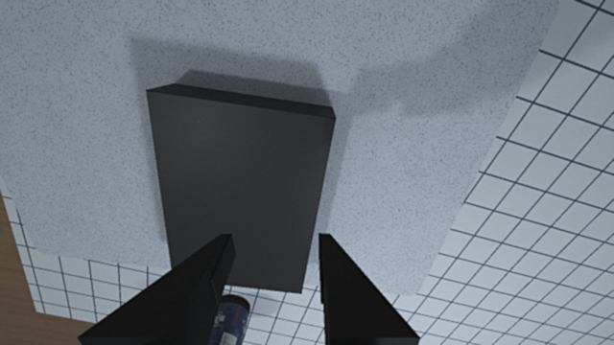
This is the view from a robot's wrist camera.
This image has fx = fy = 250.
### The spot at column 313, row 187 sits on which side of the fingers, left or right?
Relative to my fingers, the spot at column 313, row 187 is on my right.

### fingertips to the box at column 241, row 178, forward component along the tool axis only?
Projected onto the approach axis, the distance from the fingertips to the box comes to 12.0 cm.

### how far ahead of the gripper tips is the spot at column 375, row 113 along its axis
The gripper's remaining advance to be level with the spot at column 375, row 113 is 16.8 cm.

